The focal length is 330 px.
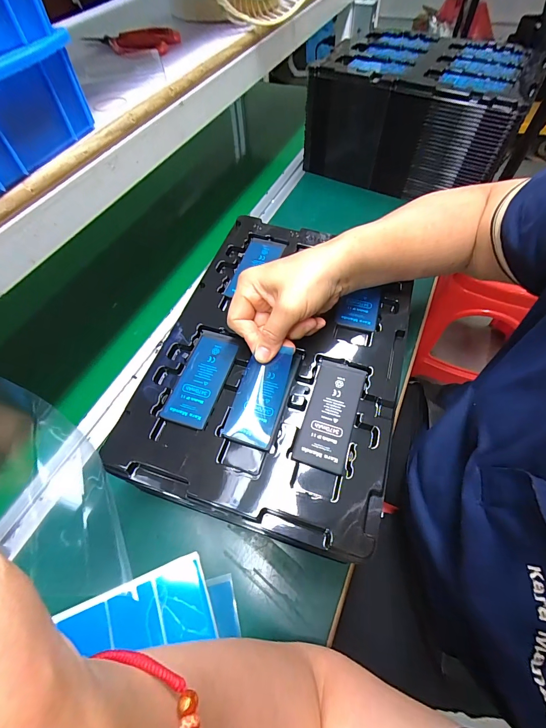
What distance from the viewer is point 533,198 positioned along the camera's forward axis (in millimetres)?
268

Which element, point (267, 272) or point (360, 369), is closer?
point (267, 272)

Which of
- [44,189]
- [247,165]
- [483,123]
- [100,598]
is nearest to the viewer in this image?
[44,189]

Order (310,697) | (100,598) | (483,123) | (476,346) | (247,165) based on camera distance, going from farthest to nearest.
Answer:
(476,346)
(247,165)
(483,123)
(100,598)
(310,697)

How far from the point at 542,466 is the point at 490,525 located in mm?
63

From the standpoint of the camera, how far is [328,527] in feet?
0.782

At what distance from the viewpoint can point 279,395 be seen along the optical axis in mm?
297

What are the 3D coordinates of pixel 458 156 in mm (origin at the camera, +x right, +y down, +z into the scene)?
(295, -330, 517)

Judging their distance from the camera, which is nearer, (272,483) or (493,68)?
(272,483)

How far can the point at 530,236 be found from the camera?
0.859 feet

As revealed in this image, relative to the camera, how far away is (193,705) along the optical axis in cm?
12.5

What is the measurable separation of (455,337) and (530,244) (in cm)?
115.2

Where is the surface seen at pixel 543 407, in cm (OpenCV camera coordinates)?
(18.8, 3.0, 22.6)

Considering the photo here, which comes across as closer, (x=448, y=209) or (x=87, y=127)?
(x=87, y=127)

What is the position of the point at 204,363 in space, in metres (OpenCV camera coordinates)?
(-0.066, 0.000, 0.317)

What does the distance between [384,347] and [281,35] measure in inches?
20.10

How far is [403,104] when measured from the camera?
1.637 feet

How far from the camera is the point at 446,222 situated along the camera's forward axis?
0.317 metres

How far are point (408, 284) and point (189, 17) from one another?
535 mm

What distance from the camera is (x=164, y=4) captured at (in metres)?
0.489

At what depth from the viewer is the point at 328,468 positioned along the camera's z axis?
264 mm

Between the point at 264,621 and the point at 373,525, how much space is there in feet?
0.468

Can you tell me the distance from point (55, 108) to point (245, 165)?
951 millimetres
